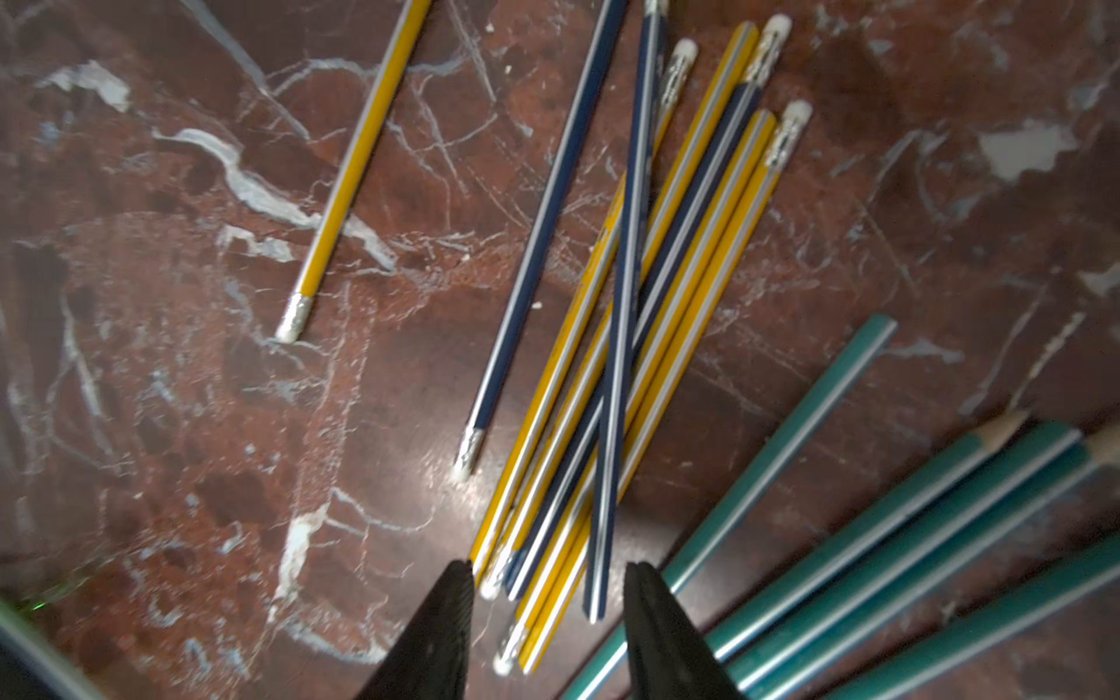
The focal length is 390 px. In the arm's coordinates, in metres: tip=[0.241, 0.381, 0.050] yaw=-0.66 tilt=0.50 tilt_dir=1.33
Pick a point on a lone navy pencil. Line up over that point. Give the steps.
Lone navy pencil: at (539, 241)
Going straight down, the gripper lands at: (572, 515)
Offset right in the picture ≈ -0.012 m
Offset up in the picture ≈ 0.084 m
Picture right, in the arm's axes = (cos(yaw), sin(yaw)) = (cos(-0.66), sin(-0.66)) = (0.790, -0.613)
Picture up, in the arm's axes = (-sin(yaw), cos(yaw)) = (0.613, 0.790)
Move = offset right · picture right + offset up · picture up = -0.012 · (0.790, -0.613) + 0.084 · (0.613, 0.790) = (0.042, 0.074) m
Goal = tip + move = (0.241, 0.381) + (0.042, 0.074) = (0.283, 0.455) m
Distance to move = √(0.042² + 0.074²) = 0.085 m
Lined up before moving (within 0.02 m)? 0.085 ≥ 0.02, so no
